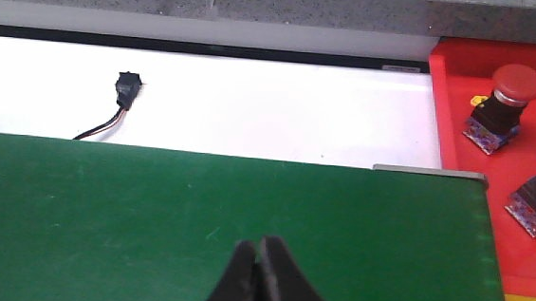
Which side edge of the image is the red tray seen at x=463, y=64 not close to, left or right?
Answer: Left
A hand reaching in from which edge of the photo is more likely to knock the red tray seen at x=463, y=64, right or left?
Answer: Right
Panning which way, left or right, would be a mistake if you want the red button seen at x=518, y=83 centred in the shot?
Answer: Left
